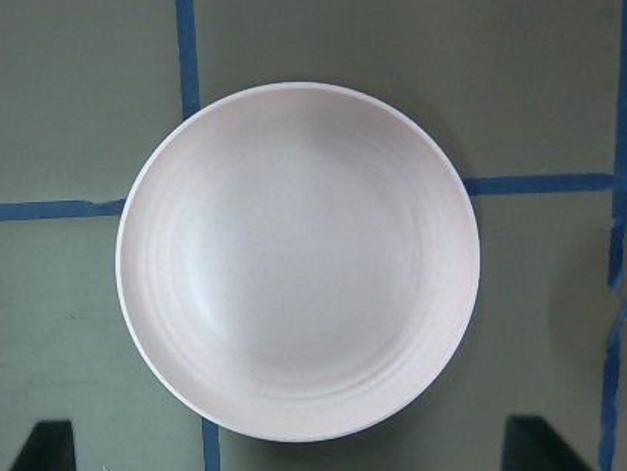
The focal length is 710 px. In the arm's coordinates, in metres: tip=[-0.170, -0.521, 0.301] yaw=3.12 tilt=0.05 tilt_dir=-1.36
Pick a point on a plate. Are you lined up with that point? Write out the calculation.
Plate: pixel (299, 242)
Where the gripper would land: (270, 264)
Error right in the picture ≈ 0.017 m
Error up in the picture ≈ 0.013 m
Picture right, in the arm's axes = (cos(yaw), sin(yaw)) = (cos(3.12), sin(3.12)) = (-1.000, 0.022)
Picture up, in the arm's axes = (-sin(yaw), cos(yaw)) = (-0.022, -1.000)
Move = error right × picture right + error up × picture up = 0.017 × (-1.000, 0.022) + 0.013 × (-0.022, -1.000) = (-0.017, -0.013) m
Goal = tip + move = (-0.170, -0.521) + (-0.017, -0.013) = (-0.187, -0.534) m
Length of the move = √((-0.017)² + (-0.013)²) = 0.021 m
Lined up (within 0.02 m)? 0.021 ≥ 0.02, so no
